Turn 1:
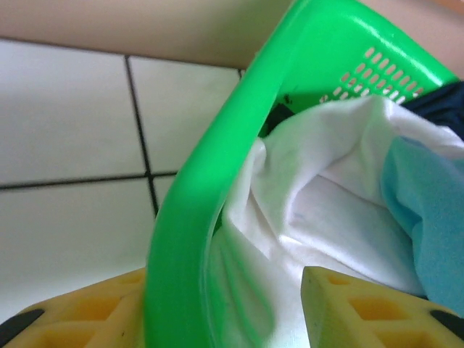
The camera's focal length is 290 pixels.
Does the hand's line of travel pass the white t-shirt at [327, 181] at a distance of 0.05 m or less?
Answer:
no
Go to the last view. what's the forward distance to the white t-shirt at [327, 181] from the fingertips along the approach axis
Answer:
Close to 0.096 m.
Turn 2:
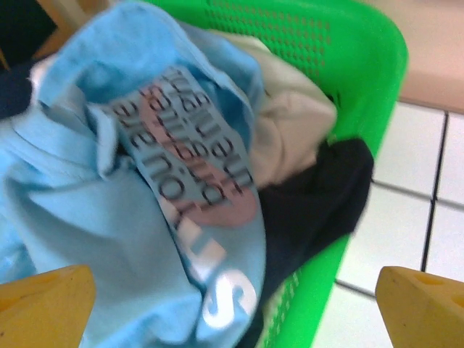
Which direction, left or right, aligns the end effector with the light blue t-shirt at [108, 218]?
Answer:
Confirmed: left.
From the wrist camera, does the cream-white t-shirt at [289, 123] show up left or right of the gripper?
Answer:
Right, no doubt.
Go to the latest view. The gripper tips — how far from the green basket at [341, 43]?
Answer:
About 0.230 m straight-line.
